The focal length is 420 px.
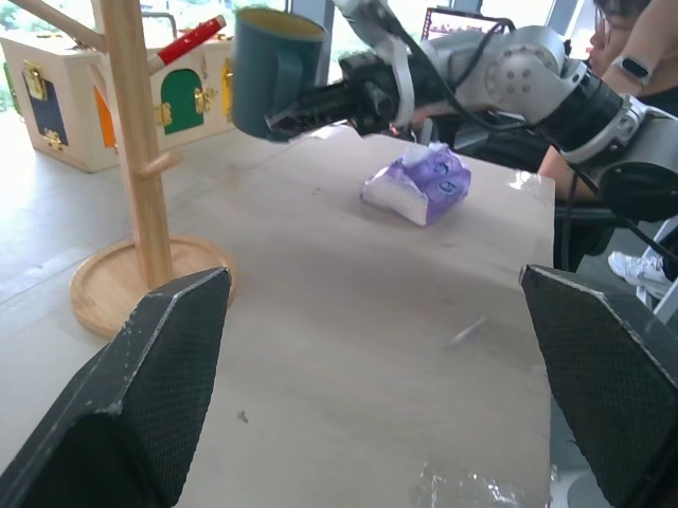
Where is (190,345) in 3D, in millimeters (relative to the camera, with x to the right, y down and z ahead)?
(-27, 16, 76)

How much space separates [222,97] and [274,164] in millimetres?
138

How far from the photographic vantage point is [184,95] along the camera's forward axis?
1.790 ft

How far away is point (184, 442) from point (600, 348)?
0.240 feet

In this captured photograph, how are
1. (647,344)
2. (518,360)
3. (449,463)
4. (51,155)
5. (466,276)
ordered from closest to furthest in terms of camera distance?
(647,344), (449,463), (518,360), (466,276), (51,155)

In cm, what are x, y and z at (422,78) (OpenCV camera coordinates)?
(6.6, -14.1, 33.0)

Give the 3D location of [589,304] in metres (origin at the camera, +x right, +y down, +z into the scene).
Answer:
(0.045, 0.009, 0.075)

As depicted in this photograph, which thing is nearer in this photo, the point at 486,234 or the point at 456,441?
the point at 456,441

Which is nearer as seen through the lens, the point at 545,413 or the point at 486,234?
the point at 545,413

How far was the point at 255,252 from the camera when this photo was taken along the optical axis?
1.261 feet

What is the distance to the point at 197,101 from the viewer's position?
1.855 feet

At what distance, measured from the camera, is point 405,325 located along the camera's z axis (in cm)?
32.6

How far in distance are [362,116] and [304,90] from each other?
0.172 feet

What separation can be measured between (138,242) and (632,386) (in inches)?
12.19

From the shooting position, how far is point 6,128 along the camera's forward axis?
1.854 feet

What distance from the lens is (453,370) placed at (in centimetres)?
29.2

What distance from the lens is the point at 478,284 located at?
15.03 inches

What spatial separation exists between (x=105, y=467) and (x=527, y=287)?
0.297ft

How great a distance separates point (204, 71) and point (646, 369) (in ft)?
1.970

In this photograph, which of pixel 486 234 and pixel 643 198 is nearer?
pixel 643 198

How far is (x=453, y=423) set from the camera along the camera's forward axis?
0.839 feet

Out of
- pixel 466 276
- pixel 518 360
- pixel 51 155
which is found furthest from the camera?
pixel 51 155

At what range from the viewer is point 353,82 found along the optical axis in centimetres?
32.4
